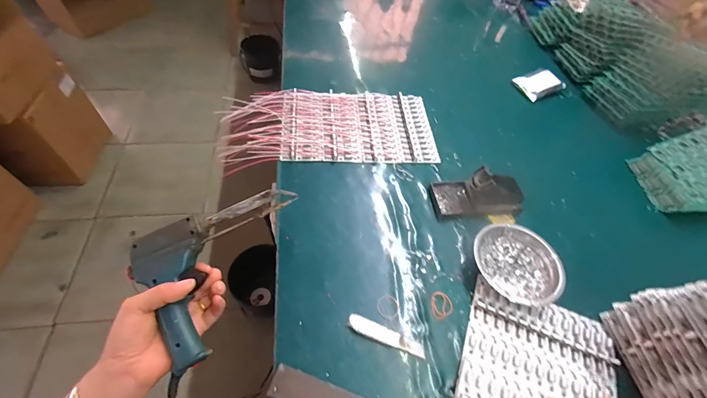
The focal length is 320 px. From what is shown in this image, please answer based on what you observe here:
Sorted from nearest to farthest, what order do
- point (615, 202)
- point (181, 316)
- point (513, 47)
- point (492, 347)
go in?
point (181, 316)
point (492, 347)
point (615, 202)
point (513, 47)

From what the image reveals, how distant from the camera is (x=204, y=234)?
1.187 feet

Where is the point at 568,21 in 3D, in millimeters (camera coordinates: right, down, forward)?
(546, -452, 825)

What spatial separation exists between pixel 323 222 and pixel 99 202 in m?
1.249

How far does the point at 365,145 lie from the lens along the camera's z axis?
0.616 metres

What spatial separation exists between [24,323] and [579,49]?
1.795 metres

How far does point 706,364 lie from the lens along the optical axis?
1.134ft

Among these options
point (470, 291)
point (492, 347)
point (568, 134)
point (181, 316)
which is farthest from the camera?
point (568, 134)

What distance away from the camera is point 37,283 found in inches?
44.09

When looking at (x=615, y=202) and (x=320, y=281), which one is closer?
(x=320, y=281)

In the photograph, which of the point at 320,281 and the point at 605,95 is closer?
the point at 320,281

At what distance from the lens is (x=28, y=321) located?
1.043 m

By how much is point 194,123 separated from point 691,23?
193.1 centimetres

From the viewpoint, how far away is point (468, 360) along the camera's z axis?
15.97 inches

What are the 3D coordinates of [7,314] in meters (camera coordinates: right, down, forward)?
(-1.112, 0.371, 1.044)

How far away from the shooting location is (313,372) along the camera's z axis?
1.288 ft

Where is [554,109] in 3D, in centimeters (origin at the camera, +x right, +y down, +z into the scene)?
(46.1, -20.6, 74.5)

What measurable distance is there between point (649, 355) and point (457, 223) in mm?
284

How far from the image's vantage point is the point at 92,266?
1.191 m

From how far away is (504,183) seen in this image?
0.557 meters

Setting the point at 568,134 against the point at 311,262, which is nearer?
the point at 311,262

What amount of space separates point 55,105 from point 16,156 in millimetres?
226

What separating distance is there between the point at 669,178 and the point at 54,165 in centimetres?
185.7
